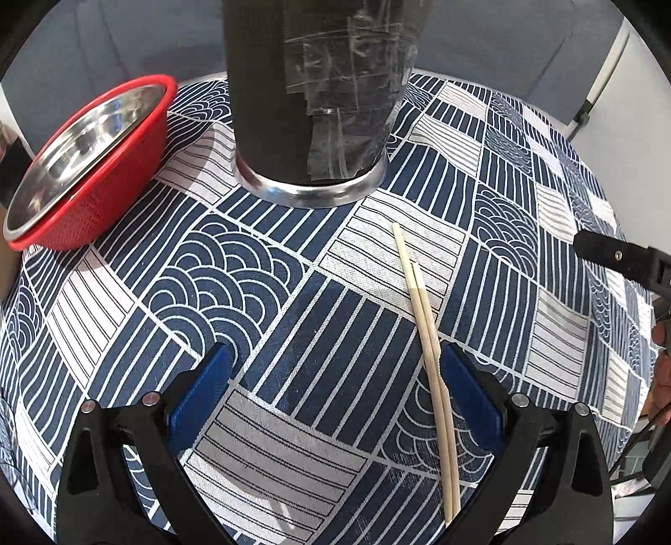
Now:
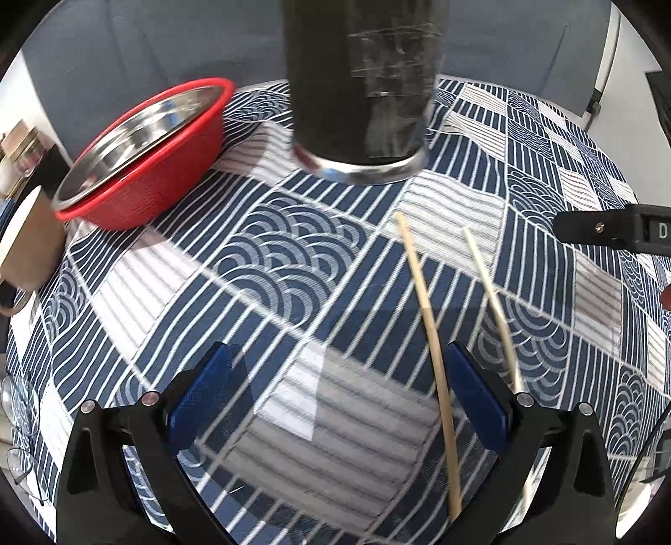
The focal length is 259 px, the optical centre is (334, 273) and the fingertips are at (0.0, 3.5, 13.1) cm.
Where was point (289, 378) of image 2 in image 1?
[220, 424]
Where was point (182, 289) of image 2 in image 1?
[123, 324]
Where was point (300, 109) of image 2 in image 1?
[237, 121]
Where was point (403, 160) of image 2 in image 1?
[354, 179]
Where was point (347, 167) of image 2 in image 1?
[289, 187]
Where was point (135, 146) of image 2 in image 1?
[81, 152]
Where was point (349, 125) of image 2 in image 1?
[289, 144]
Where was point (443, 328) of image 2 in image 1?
[375, 381]
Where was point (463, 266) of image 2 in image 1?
[406, 310]
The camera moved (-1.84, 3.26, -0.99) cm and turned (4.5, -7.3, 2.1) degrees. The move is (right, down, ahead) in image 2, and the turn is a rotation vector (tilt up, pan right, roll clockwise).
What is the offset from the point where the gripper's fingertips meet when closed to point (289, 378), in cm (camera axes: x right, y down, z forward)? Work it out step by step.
Same point in image 1: (220, 424)
Lens distortion: too large to triangulate
Depth: about 10.9 cm
Right of the camera: about -2.0 cm
Down from the camera: about 4.8 cm
From the fingertips = (right, down, depth) - fingertips = (-2.0, 4.8, 10.9) - (0.0, 3.5, 13.1) = (-2.0, 1.3, -2.2) cm
If I closed now, would that point be between the fingertips? maybe
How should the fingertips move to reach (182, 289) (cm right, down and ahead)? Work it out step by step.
Same point in image 1: (123, 324)
Lens distortion: too large to triangulate
Depth: about 13.1 cm
Right of the camera: about -8.8 cm
Down from the camera: about 1.0 cm
From the fingertips = (right, down, depth) - fingertips = (-8.8, 1.0, 13.1) - (0.0, 3.5, 13.1) = (-8.8, -2.5, 0.0) cm
If I closed now, would that point be between the fingertips? no
